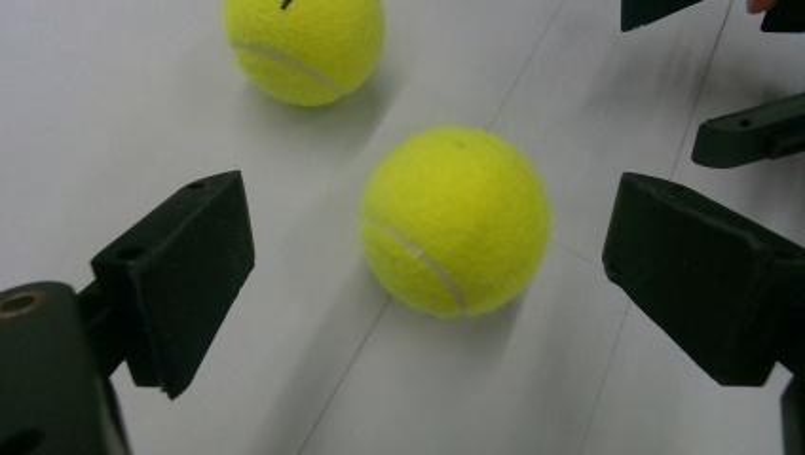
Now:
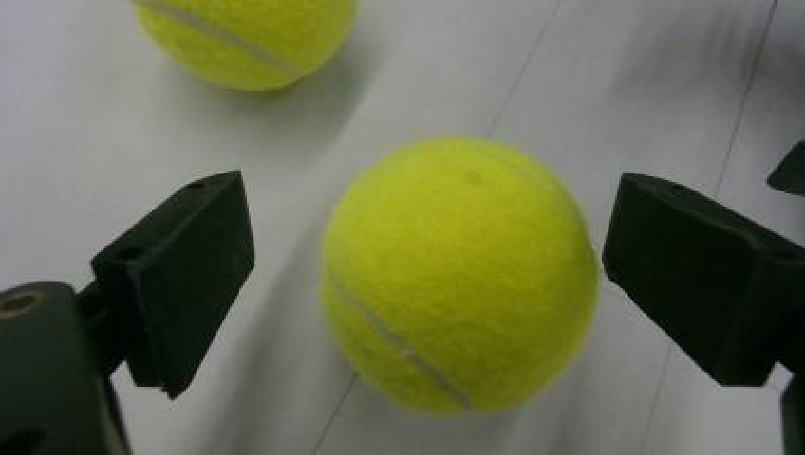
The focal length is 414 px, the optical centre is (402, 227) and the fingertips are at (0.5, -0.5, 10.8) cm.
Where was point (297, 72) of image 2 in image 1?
[341, 91]
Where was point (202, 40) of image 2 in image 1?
[280, 69]
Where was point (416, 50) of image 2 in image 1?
[428, 77]
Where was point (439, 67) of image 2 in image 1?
[445, 89]
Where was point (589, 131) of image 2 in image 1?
[565, 135]
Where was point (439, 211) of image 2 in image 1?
[437, 170]
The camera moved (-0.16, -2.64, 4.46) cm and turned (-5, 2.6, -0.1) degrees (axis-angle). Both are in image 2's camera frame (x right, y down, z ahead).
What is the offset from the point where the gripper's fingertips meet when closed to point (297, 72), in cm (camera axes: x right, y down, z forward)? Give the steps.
Match in image 1: (341, 91)
Lens distortion: small
Corrected for the turn = (341, 91) rotated by (5, -2.6, 0.1) degrees = (320, 48)
Disparity in y = 48 − 72 = -24 px
Pixels from centre = 48 − 227 = -179 px
Depth = (focal length × move down − pixels from centre × move ahead) ÷ disparity = (414 × (-2.64) − (-179) × 4.46) ÷ (-24) = (-1092.96 − (-798.34)) ÷ (-24) = -294.62 ÷ (-24) = 12.3 cm
Right of the camera = (x − centre x) × depth ÷ focal length = (297 − 402) × 12.3 ÷ 414 = -3.1 cm
Down from the camera = (y − centre y) × depth ÷ focal length = (72 − 227) × 12.3 ÷ 414 = -4.6 cm
Offset = (right, down, depth) − fingertips = (-3.1, -4.6, 12.3) − (0.5, -0.5, 10.8) = (-3.6, -4.1, 1.5) cm
Would the fingertips close on that exact spot? no
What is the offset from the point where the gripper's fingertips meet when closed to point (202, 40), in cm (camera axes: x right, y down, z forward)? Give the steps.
Match in image 1: (280, 69)
Lens distortion: small
Corrected for the turn = (280, 69) rotated by (5, -2.6, 0.1) degrees = (254, 23)
Disparity in x = 254 − 202 = 52 px
Pixels from centre = 254 − 402 = -148 px
Depth = (focal length × move right − pixels from centre × move ahead) ÷ disparity = (414 × (-0.16) − (-148) × 4.46) ÷ 52 = (-66.24 − (-660.08)) ÷ 52 = 593.84 ÷ 52 = 11.4 cm
Right of the camera = (x − centre x) × depth ÷ focal length = (202 − 402) × 11.4 ÷ 414 = -5.5 cm
Down from the camera = (y − centre y) × depth ÷ focal length = (40 − 227) × 11.4 ÷ 414 = -5.1 cm
Offset = (right, down, depth) − fingertips = (-5.5, -5.1, 11.4) − (0.5, -0.5, 10.8) = (-6.0, -4.6, 0.6) cm
Would the fingertips close on that exact spot? no
